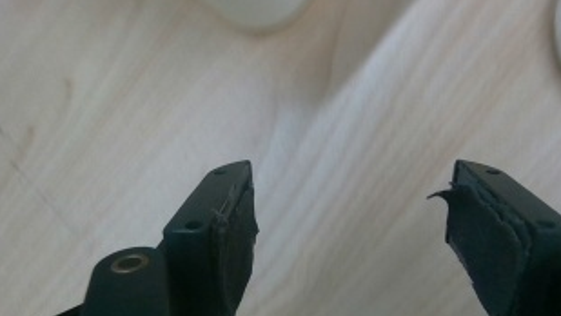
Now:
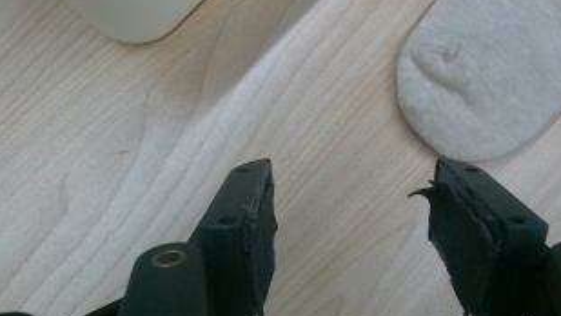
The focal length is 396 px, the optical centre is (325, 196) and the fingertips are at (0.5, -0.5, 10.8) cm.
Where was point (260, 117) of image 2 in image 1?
[395, 90]
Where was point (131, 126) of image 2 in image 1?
[263, 113]
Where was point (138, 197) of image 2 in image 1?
[275, 182]
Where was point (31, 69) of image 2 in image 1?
[172, 69]
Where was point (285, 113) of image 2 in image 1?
[424, 83]
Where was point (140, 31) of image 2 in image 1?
[265, 14]
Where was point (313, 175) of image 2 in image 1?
[458, 149]
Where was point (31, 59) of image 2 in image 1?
[172, 59]
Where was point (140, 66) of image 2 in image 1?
[269, 53]
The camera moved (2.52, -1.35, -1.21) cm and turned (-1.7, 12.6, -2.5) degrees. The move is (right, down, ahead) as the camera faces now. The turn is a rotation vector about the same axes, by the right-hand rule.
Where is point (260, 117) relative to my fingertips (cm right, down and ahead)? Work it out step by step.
In image 1: (395, 90)
Lens distortion: small
Without the rotation = (395, 90) rotated by (1.7, -12.6, 2.5) degrees = (312, 80)
Parallax in x = 312 − 260 = 52 px
Pixels from centre = 312 − 325 = -13 px
Depth = (focal length × move right − pixels from centre × move ahead) ÷ parallax = (396 × 2.52 − (-13) × (-1.21)) ÷ 52 = (997.92 − 15.73) ÷ 52 = 982.19 ÷ 52 = 18.9 cm
Right of the camera = (x − centre x) × depth ÷ focal length = (260 − 325) × 18.9 ÷ 396 = -3.1 cm
Down from the camera = (y − centre y) × depth ÷ focal length = (117 − 196) × 18.9 ÷ 396 = -3.8 cm
From the fingertips = (right, down, depth) − fingertips = (-3.1, -3.8, 18.9) − (0.5, -0.5, 10.8) = (-3.6, -3.3, 8.1) cm
If I closed now, would that point be between the fingertips? no
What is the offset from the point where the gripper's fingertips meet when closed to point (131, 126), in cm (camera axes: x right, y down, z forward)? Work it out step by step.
In image 1: (263, 113)
Lens distortion: small
Without the rotation = (263, 113) rotated by (1.7, -12.6, 2.5) degrees = (173, 90)
Parallax in x = 173 − 131 = 42 px
Pixels from centre = 173 − 325 = -152 px
Depth = (focal length × move right − pixels from centre × move ahead) ÷ parallax = (396 × 2.52 − (-152) × (-1.21)) ÷ 42 = (997.92 − 183.92) ÷ 42 = 814 ÷ 42 = 19.4 cm
Right of the camera = (x − centre x) × depth ÷ focal length = (131 − 325) × 19.4 ÷ 396 = -9.5 cm
Down from the camera = (y − centre y) × depth ÷ focal length = (126 − 196) × 19.4 ÷ 396 = -3.4 cm
From the fingertips = (right, down, depth) − fingertips = (-9.5, -3.4, 19.4) − (0.5, -0.5, 10.8) = (-10.0, -2.9, 8.6) cm
If I closed now, would that point be between the fingertips? no
